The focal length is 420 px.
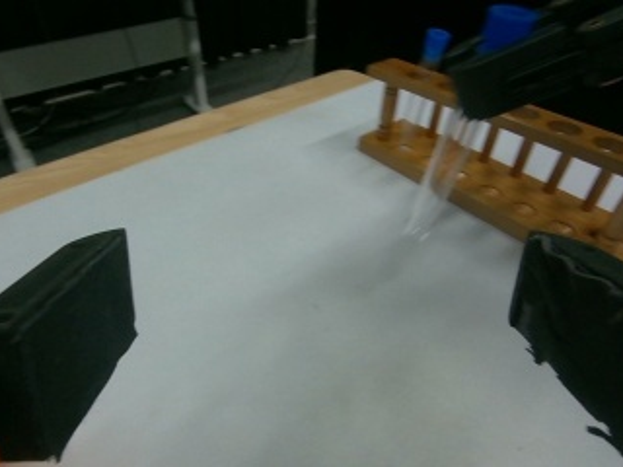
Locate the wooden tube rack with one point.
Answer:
[542, 162]

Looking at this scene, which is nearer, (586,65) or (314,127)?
(586,65)

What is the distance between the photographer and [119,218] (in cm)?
33.9

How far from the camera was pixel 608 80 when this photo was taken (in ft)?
0.487

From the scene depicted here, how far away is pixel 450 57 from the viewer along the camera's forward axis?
0.177 metres

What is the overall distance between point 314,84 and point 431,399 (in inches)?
19.20

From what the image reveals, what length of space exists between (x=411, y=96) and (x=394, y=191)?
211mm

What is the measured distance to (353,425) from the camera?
8.71 inches

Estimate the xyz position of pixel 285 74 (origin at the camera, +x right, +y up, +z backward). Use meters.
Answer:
(-0.143, 0.839, -2.232)

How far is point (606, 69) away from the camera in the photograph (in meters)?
0.145

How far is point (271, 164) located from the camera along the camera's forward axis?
1.341 ft

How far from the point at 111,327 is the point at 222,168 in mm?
330

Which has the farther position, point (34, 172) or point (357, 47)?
point (357, 47)

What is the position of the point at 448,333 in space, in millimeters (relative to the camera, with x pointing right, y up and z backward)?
(84, -62, -268)

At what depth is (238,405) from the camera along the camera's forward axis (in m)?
0.226

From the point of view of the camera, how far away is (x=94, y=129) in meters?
1.727

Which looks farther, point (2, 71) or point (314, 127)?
point (2, 71)

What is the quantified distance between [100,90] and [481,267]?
7.087 feet
